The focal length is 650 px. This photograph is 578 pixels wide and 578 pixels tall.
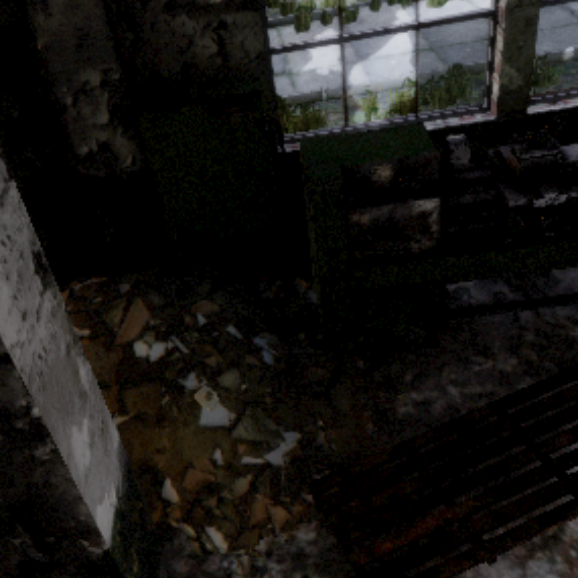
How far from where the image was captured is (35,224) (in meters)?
5.50

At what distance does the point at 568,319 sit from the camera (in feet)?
16.7

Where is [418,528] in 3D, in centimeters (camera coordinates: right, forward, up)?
(67, 385, -131)

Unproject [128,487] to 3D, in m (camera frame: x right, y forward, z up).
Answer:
(-0.83, 3.26, -0.99)

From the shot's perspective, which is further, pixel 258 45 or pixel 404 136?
pixel 258 45

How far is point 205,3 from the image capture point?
14.6ft

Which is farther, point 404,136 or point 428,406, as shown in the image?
point 428,406

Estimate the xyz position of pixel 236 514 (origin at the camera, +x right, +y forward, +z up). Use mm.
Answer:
(-357, 4075, -1361)

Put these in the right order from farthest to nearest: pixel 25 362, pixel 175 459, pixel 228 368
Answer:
pixel 228 368
pixel 175 459
pixel 25 362

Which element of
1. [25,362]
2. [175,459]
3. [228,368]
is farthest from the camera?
[228,368]

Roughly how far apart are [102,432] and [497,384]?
283 cm

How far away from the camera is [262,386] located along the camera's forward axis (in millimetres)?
4609

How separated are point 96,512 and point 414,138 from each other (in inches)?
112

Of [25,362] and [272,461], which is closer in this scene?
[25,362]

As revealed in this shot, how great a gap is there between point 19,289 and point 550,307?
391 cm

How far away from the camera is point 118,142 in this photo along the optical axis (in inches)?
190

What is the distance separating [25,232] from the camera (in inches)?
88.9

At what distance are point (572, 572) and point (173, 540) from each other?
7.09ft

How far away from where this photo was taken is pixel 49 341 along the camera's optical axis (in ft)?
7.81

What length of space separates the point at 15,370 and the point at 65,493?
72 centimetres

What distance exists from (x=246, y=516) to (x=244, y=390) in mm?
804

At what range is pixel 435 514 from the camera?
3.91 metres

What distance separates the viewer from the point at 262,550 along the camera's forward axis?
3.91m
